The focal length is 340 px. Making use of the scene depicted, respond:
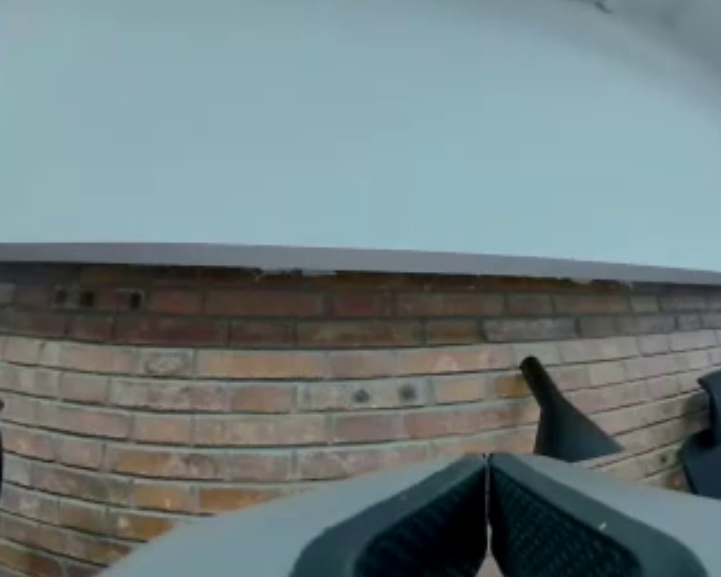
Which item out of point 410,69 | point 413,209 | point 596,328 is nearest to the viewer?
point 413,209

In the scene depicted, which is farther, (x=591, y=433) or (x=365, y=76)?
(x=365, y=76)

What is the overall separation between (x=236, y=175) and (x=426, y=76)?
492 mm

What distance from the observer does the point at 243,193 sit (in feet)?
2.023

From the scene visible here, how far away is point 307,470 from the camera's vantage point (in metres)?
0.590

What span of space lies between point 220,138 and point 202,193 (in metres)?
0.127

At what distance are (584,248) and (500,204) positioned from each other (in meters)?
0.205

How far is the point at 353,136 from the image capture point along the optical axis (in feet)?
2.205

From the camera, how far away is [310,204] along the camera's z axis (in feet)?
2.009

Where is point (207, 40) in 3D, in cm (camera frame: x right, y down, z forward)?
(-41.6, -59.4, 77.4)

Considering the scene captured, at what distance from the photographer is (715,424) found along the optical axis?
0.482m

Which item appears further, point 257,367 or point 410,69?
point 410,69

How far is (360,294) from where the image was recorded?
2.308 ft

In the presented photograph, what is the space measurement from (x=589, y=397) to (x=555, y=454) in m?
0.355

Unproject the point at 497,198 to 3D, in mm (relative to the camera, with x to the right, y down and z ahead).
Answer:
(264, -184, 635)

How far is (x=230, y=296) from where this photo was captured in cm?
69.8

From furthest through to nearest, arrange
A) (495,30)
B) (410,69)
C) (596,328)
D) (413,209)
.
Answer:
(495,30)
(410,69)
(596,328)
(413,209)

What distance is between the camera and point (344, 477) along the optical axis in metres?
0.584

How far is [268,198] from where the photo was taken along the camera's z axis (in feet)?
2.019

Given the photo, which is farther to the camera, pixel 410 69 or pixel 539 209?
pixel 410 69

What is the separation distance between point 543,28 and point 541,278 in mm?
930

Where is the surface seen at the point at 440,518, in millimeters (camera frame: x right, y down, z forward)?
(18, 62, 81)

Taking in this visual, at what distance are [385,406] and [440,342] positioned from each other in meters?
0.164
